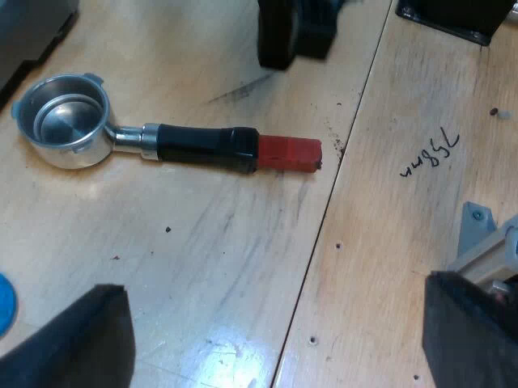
Roughly how long would you say the dark handle is? In meters, please. Roughly is fine. Answer: 0.07
Quick one: depth of the dark handle? In meters, please. Roughly is fine. Answer: 0.35
